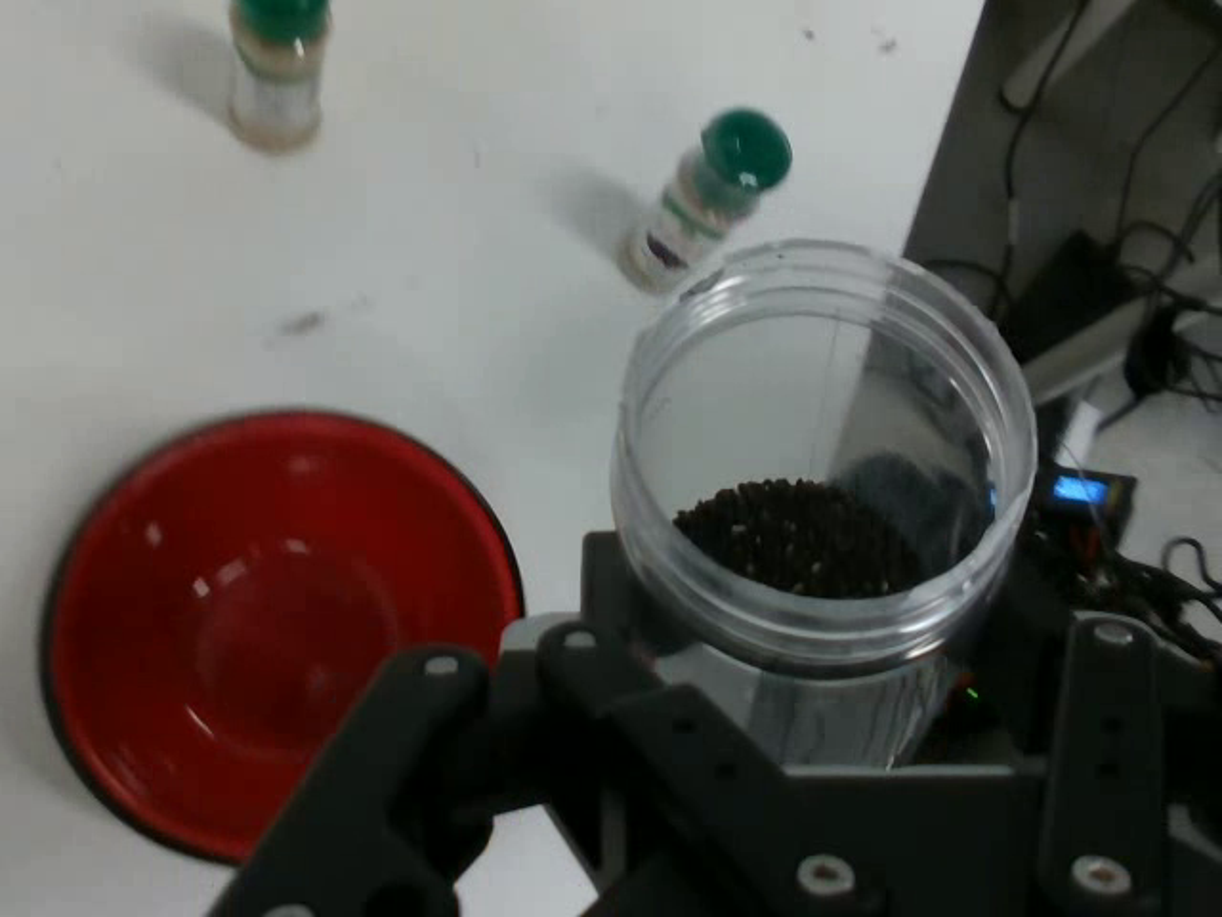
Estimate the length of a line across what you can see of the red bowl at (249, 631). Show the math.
True size: about 15.3 cm
Opposite edges: (69, 758), (441, 460)
Size in pixels = sqrt((441 - 69)^2 + (758 - 460)^2) = 477 px
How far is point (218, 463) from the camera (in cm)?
40.3
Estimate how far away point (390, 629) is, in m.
0.446
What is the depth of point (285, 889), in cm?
10.1
